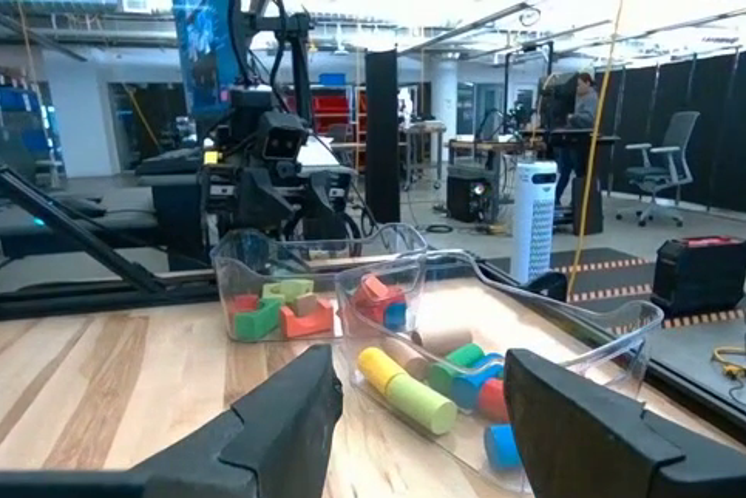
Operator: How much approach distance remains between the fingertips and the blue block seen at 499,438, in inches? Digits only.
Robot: 8.1
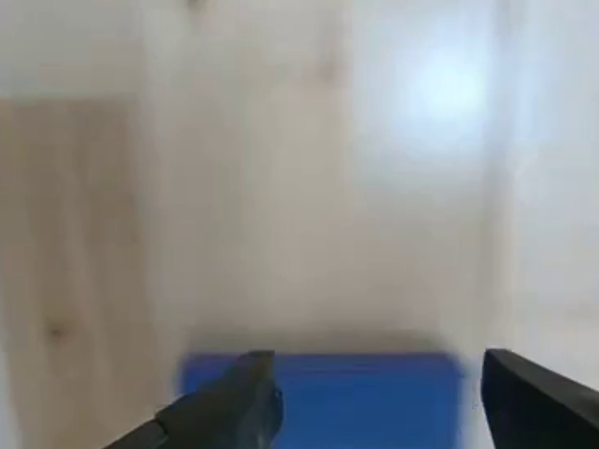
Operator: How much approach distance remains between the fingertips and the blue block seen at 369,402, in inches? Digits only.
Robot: 1.0
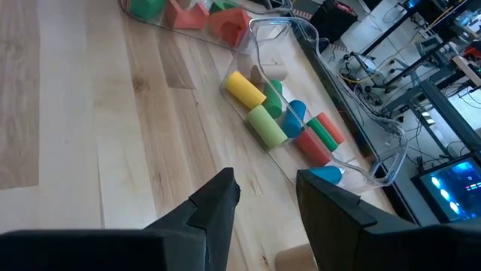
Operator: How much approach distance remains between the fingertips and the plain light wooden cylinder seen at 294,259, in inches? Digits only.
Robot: 3.6
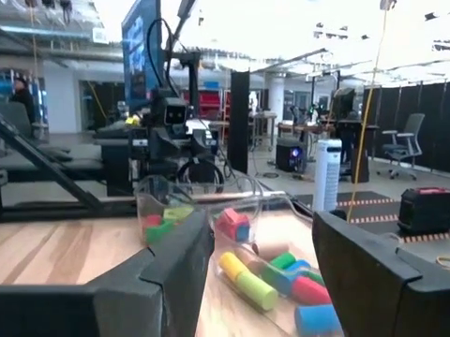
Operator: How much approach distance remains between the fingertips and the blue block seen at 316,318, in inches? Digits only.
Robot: 7.0
